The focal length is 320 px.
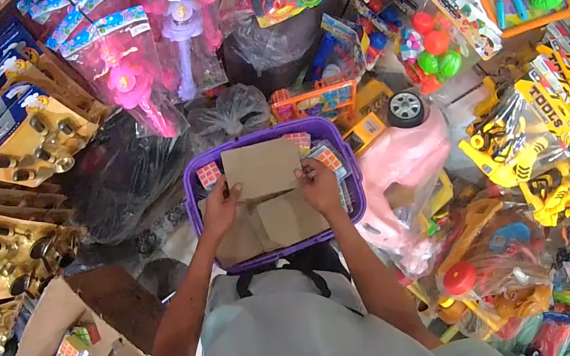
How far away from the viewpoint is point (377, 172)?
3.578 feet

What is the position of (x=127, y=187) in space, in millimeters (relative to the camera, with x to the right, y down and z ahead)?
(-550, 33, 1022)

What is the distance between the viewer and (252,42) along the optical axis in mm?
940

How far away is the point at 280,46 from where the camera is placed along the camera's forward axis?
928mm

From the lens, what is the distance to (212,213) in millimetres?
638

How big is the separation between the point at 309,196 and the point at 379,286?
0.775ft

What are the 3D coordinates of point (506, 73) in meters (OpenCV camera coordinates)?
(0.609, -0.294, 0.699)

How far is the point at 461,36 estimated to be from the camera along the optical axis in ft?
1.936

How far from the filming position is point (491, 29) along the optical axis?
20.42 inches

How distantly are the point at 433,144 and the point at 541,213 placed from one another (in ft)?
1.540

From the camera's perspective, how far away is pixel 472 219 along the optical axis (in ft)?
3.892

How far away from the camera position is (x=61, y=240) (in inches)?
27.16

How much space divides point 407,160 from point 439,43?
0.516 m

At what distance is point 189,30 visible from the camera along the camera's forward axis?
1.718 feet

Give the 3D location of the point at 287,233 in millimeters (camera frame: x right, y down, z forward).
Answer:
(5, 123, 711)
